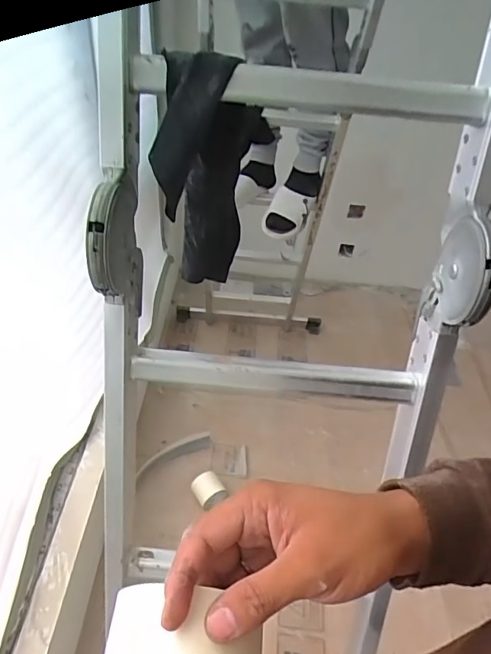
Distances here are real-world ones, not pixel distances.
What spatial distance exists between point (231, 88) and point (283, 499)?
0.328 metres

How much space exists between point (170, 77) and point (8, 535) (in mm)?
970

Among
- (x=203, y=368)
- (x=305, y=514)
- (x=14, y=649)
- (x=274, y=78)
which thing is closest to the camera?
(x=305, y=514)

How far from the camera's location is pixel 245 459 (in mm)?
1566

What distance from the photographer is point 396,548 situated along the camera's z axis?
270mm

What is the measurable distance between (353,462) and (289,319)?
59.5 cm

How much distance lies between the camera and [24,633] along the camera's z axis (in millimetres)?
942

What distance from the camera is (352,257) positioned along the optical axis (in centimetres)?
220.4

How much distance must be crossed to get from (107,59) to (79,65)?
38.6 centimetres

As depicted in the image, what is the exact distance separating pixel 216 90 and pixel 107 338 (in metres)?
0.251

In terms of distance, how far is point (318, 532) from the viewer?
0.264 meters

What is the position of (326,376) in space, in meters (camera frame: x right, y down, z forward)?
(0.085, 0.052, 0.508)

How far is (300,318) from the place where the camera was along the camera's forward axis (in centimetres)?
191.8

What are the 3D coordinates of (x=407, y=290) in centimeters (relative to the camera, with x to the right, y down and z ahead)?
(70.4, -15.7, 210.2)

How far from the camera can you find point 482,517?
291 mm

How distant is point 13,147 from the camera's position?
0.978 metres

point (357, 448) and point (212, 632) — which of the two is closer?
point (212, 632)

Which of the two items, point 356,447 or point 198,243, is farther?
point 356,447

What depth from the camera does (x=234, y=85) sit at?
408mm

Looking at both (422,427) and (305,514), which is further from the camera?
(422,427)

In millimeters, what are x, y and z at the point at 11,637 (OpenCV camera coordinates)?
(-449, 597, 930)

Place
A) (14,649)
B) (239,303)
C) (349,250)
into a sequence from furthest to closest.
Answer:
(349,250), (239,303), (14,649)

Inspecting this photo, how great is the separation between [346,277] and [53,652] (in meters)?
1.782
